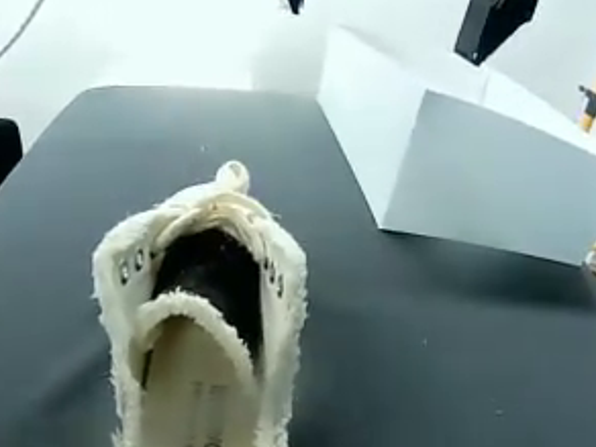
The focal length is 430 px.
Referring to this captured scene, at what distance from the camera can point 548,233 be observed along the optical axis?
1.382 ft

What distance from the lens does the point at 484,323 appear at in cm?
32.6

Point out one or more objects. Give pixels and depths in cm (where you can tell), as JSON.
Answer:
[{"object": "black counter", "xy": [458, 333], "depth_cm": 30.9}, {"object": "white shoebox", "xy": [478, 162], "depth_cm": 36.7}, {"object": "pale insole", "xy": [194, 433]}]

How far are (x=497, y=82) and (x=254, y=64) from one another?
3.184ft

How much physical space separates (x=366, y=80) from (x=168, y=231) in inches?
13.54

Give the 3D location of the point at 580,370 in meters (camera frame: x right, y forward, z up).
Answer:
(0.258, 0.307, -0.111)

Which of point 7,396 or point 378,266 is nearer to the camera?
point 7,396

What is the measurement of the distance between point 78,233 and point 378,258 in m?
0.251

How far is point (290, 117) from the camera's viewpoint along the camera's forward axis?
60.9 cm

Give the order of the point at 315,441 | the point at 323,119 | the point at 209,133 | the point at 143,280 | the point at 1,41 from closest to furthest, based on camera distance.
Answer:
the point at 143,280, the point at 315,441, the point at 209,133, the point at 323,119, the point at 1,41

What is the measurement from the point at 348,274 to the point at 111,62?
52.68 inches

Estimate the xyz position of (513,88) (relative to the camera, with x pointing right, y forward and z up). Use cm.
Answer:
(34.6, 60.8, 23.1)

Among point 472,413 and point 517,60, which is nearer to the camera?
point 472,413

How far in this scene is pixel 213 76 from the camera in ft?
4.715

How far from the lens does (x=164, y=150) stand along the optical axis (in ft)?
1.508

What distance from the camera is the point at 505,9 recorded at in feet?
0.535

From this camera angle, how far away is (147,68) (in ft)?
4.496

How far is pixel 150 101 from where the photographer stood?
0.594m
